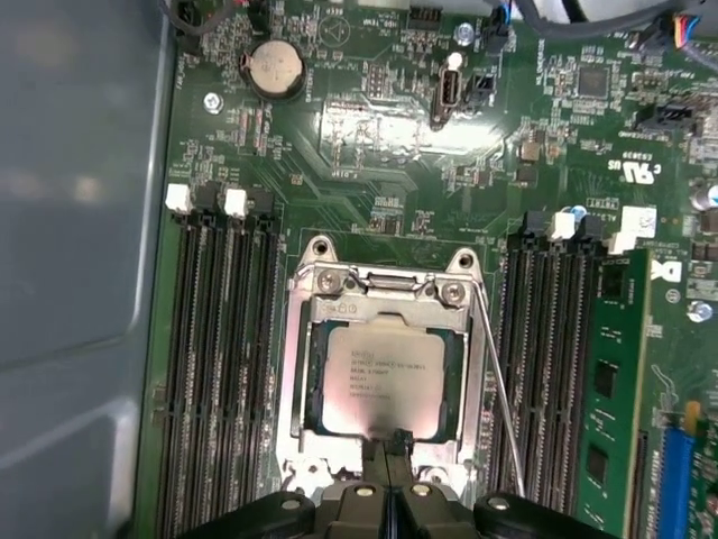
Taking depth into account, point (348, 195) and point (397, 108) are 39 mm apart.
The camera sees point (306, 343) at a depth of 169 mm.
The 3D distance between point (425, 268) and point (687, 447) comes to 116 mm.
Straight-line distance, point (84, 519) to point (260, 167): 137 mm.
Seen from the camera, point (397, 108) lies at a depth of 172 mm.
The camera sees point (687, 447) at a depth of 162 mm.
Point (348, 195) is at a depth of 172 mm.
